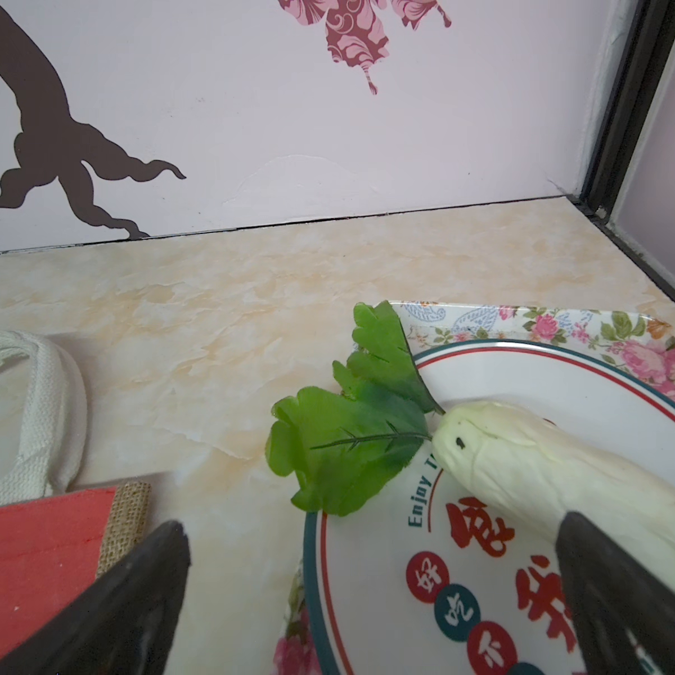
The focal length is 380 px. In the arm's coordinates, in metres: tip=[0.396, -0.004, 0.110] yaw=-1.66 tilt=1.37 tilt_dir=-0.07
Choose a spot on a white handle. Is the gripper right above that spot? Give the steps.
White handle: pixel (54, 415)
Going straight down, the gripper lands at: (389, 645)
Gap right in the picture: about -0.211 m
Gap up in the picture: about 0.112 m
Picture right, in the arm's axes = (cos(yaw), sin(yaw)) = (cos(-1.66), sin(-1.66)) = (-0.089, -0.996)
Picture up, in the arm's axes = (-sin(yaw), cos(yaw)) = (0.996, -0.089)
Move = gap right * picture right + gap up * picture up = -0.211 * (-0.089, -0.996) + 0.112 * (0.996, -0.089) = (0.130, 0.200) m
Goal = tip + move = (0.396, -0.004) + (0.130, 0.200) = (0.526, 0.196) m
Length of the move = sqrt(0.130^2 + 0.200^2) = 0.239 m
Lined up (within 0.02 m)? 0.239 >= 0.02, so no
